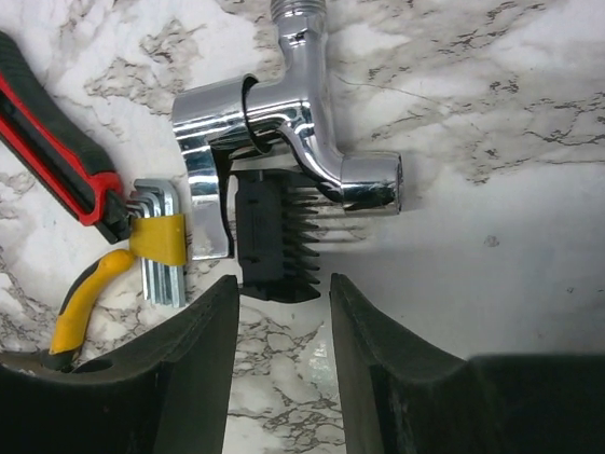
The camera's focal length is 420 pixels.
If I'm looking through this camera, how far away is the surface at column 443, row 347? ~15.4 cm
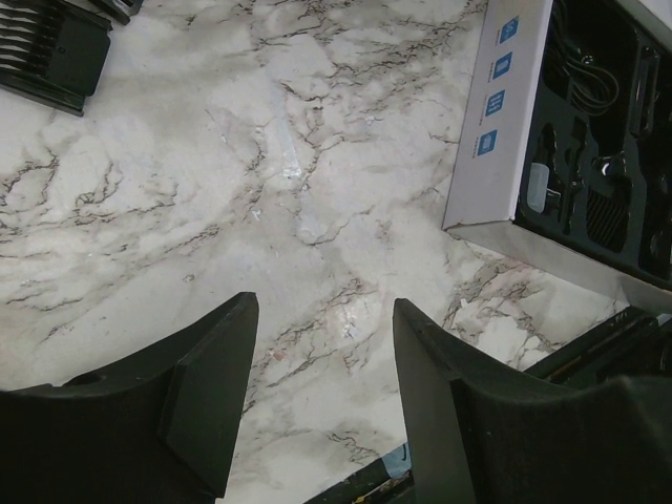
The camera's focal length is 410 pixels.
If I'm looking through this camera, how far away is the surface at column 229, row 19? ~23.6 cm
